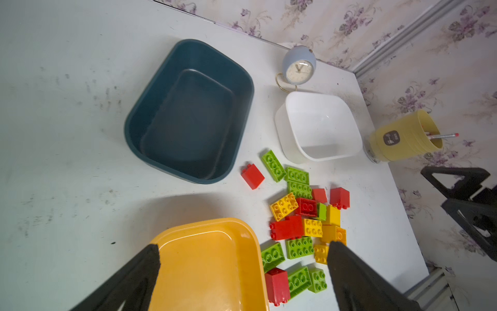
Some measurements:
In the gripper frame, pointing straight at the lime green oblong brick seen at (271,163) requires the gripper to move down.
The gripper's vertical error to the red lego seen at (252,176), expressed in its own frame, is 11.0 cm down.
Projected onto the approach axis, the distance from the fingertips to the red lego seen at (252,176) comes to 23.4 cm.
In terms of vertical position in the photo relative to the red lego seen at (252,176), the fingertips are further down.
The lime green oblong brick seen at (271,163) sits 30.4 cm from the gripper's fingertips.
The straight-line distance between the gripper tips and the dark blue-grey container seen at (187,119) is 29.3 cm.
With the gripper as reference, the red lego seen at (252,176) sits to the right.
